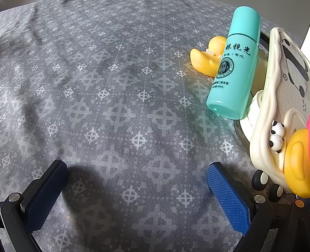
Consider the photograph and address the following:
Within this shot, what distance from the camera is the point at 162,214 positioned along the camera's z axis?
0.126 metres

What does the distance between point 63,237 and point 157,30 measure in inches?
13.16

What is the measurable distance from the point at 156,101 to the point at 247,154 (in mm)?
121

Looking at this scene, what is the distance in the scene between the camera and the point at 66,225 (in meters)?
0.109

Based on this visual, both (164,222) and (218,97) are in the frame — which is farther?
(218,97)

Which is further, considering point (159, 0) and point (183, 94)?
point (159, 0)

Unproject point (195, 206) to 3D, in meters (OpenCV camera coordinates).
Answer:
(0.037, 0.070, 0.131)

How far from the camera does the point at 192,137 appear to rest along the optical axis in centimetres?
16.9

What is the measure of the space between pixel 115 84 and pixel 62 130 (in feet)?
0.280

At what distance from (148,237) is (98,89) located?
6.68 inches

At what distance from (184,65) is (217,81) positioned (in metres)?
0.076

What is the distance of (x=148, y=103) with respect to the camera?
187 millimetres

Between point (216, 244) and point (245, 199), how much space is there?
69mm

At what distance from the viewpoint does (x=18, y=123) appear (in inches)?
6.13

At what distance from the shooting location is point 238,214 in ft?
0.245

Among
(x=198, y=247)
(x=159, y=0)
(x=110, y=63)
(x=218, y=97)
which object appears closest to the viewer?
(x=198, y=247)

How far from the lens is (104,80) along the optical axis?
20.1 cm

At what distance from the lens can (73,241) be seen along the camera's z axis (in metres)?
0.102

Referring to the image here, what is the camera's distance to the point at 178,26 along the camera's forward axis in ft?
0.956

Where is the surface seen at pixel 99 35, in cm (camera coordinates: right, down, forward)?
(-9.8, -16.3, 25.8)

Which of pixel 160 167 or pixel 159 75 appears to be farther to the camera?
pixel 159 75

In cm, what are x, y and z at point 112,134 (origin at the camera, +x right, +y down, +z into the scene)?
(-4.2, 0.9, 16.3)

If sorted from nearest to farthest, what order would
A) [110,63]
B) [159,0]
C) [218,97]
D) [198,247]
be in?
[198,247] < [218,97] < [110,63] < [159,0]
